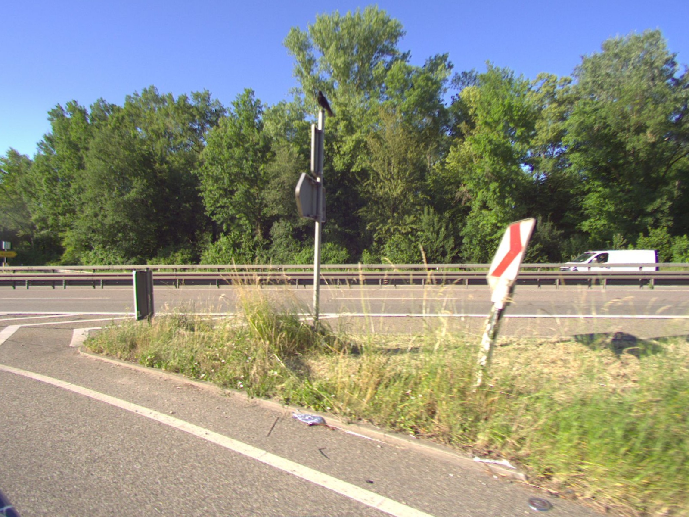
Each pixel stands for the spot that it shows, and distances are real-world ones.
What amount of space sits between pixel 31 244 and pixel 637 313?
8054 cm

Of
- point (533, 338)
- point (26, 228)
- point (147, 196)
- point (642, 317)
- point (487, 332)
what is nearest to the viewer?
point (533, 338)

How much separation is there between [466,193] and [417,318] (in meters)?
28.0

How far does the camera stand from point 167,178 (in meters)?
49.4

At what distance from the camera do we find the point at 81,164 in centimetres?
4625

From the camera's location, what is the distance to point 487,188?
35.3m

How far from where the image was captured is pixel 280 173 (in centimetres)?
3872

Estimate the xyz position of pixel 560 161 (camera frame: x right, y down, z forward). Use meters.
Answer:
(21.47, -9.38, 44.75)

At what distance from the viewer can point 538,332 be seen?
326 inches

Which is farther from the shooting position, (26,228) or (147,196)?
(26,228)

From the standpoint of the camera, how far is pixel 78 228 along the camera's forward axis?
1781 inches

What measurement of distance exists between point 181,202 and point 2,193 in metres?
30.9

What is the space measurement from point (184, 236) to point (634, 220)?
46996 mm

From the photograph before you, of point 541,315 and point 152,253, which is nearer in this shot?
point 541,315

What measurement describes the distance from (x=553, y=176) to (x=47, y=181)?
5367 cm

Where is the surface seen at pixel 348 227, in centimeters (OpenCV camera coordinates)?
(34, -301, 4358)

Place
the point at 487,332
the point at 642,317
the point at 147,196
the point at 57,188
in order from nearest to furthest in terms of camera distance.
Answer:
the point at 487,332 → the point at 642,317 → the point at 147,196 → the point at 57,188

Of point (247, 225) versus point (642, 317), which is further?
point (247, 225)

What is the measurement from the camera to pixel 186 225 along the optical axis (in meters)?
49.6

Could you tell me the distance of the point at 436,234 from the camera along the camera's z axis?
126 feet

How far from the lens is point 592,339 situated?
7.08 metres

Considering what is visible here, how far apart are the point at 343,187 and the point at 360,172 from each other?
13.5ft

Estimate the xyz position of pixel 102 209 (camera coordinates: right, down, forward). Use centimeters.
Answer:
(-2355, -469, 4013)
